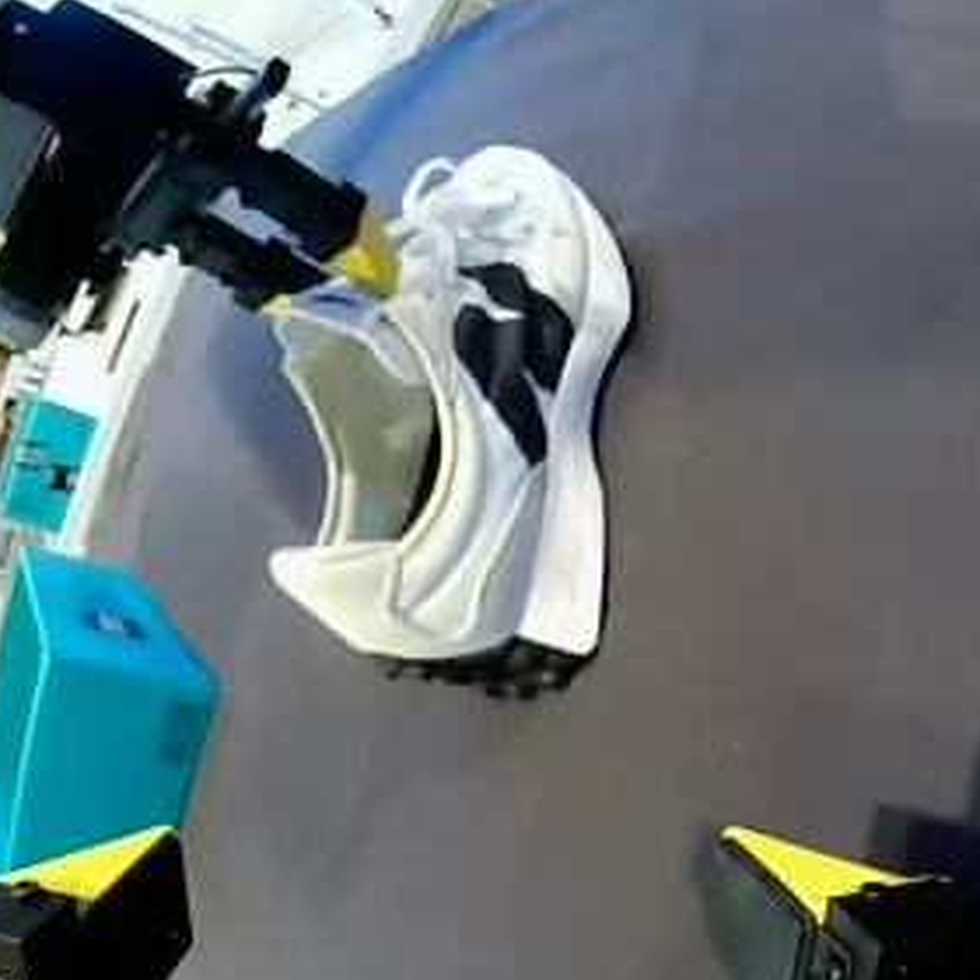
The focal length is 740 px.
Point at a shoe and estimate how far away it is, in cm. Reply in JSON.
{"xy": [453, 561], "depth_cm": 27.1}
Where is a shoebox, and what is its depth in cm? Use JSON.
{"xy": [96, 712], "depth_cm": 48.9}
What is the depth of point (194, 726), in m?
0.537
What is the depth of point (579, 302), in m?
0.315
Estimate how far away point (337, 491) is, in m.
0.311
